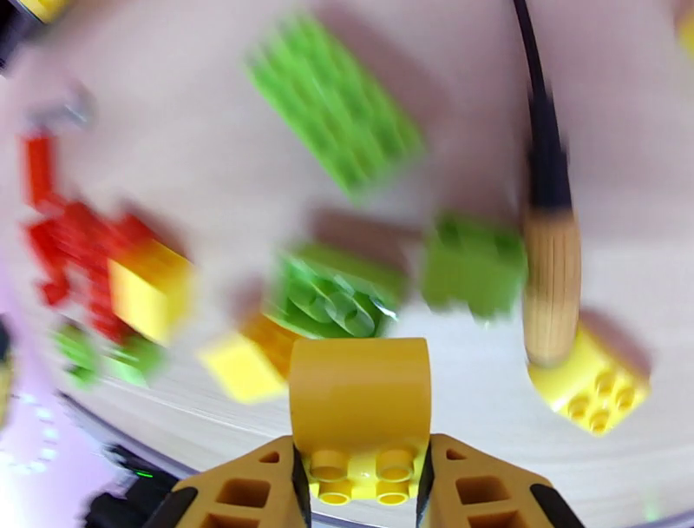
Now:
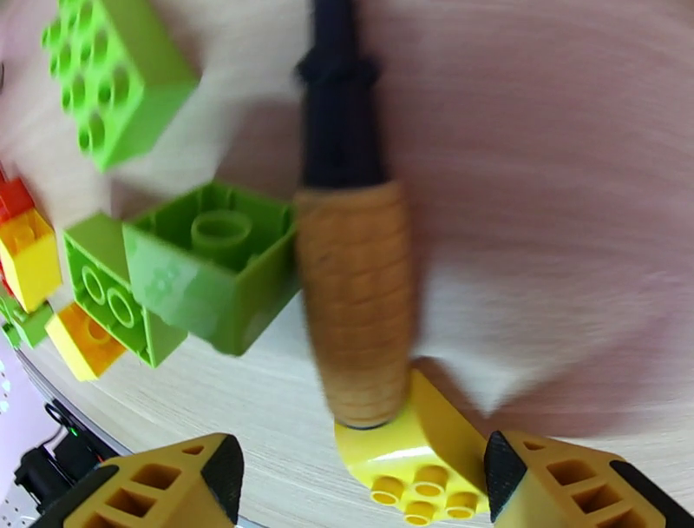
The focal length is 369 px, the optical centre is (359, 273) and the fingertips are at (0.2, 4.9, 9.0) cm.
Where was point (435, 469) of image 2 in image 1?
[604, 376]
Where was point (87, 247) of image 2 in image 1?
[324, 266]
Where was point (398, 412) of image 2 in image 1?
[571, 351]
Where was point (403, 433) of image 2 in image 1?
[581, 358]
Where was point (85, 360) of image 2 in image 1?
[274, 373]
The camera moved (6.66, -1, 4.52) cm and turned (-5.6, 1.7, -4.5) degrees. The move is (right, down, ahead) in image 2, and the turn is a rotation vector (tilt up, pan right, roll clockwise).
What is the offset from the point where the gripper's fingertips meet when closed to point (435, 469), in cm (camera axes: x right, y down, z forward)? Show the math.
Match in image 1: (604, 376)
Lens distortion: too large to triangulate
Estimated depth ~ 8.2 cm
Right of the camera ~ 1.9 cm
Down from the camera ~ 5.0 cm
From the fingertips = (right, down, depth) - fingertips = (1.9, 5.0, 8.2) - (0.2, 4.9, 9.0) = (1.7, 0.1, -0.8) cm
Between the fingers? yes
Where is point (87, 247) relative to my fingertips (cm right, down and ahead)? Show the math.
Match in image 1: (324, 266)
Lens distortion: too large to triangulate
Estimated depth ~ 8.8 cm
Right of the camera ~ -8.4 cm
Down from the camera ~ -0.8 cm
From the fingertips = (right, down, depth) - fingertips = (-8.4, -0.8, 8.8) - (0.2, 4.9, 9.0) = (-8.6, -5.7, -0.2) cm
Between the fingers? no
